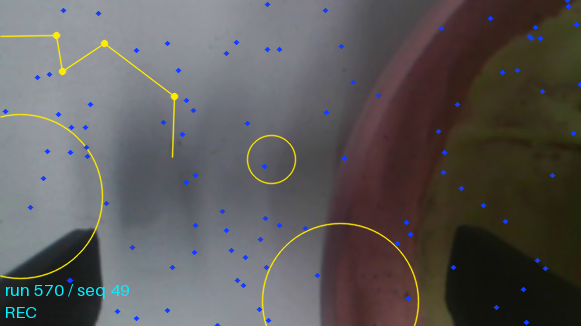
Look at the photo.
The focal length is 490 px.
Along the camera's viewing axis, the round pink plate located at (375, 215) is 12.6 cm out.
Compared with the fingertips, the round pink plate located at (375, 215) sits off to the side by 2.6 cm right.
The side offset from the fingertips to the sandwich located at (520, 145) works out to 5.8 cm right.
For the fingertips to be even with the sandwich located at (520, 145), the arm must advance 0.6 cm.
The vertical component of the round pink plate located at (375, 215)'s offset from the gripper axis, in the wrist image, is 0.8 cm up.
